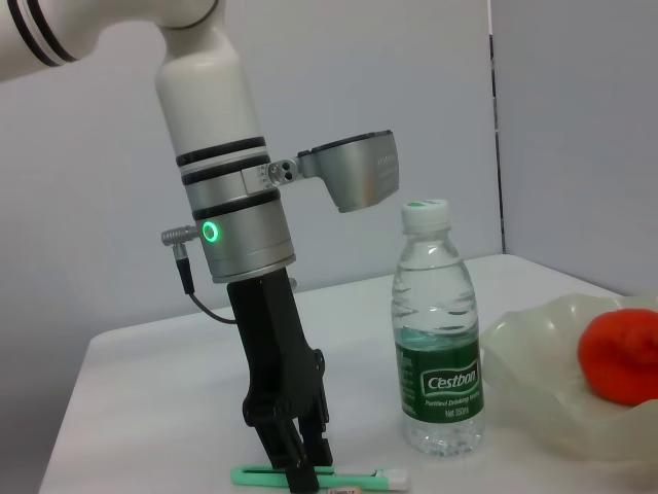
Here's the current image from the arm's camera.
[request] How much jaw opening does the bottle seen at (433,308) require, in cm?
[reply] ~5.7cm
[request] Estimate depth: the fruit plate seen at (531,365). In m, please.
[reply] ~0.520m
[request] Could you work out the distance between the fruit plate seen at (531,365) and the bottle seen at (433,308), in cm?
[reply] ~15.0cm
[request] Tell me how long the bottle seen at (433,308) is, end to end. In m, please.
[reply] ~0.181m
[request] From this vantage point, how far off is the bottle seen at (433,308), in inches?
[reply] ~16.5in
